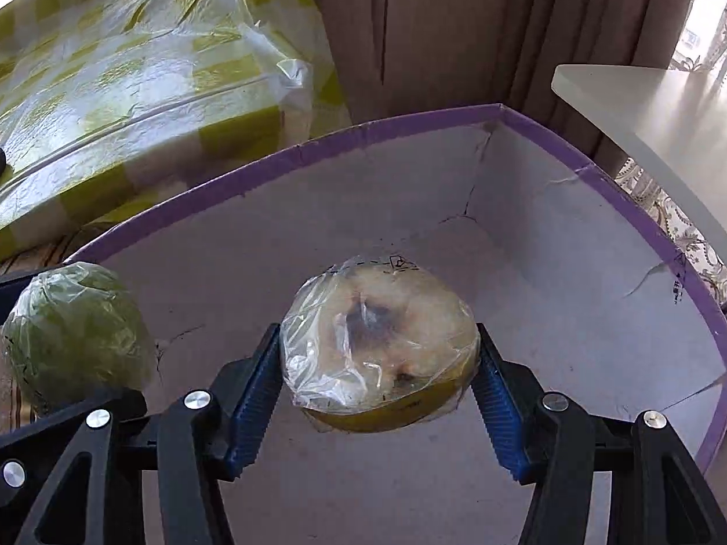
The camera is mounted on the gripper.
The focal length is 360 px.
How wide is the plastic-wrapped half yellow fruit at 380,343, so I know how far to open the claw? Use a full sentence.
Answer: The plastic-wrapped half yellow fruit at 380,343 measures 5.7 cm across.
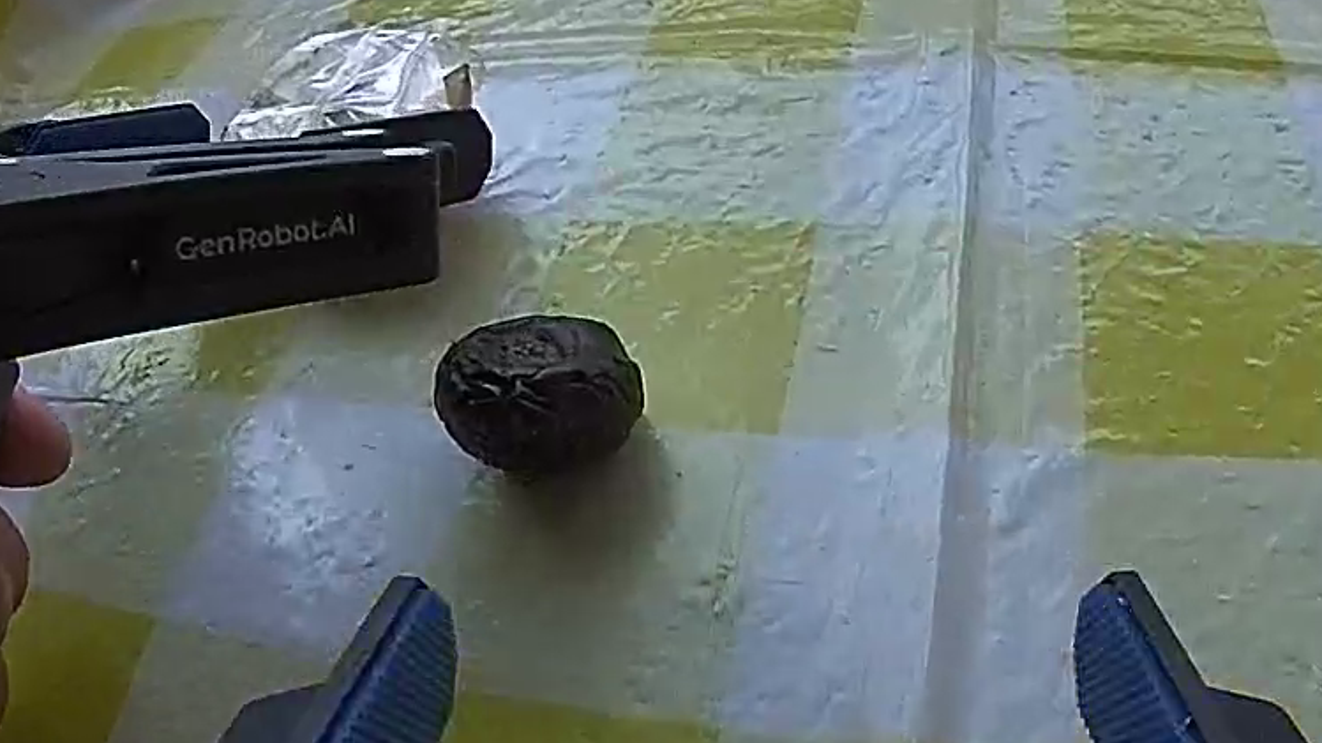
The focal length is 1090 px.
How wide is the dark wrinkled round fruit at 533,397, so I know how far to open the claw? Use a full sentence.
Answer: The dark wrinkled round fruit at 533,397 measures 3.6 cm across.
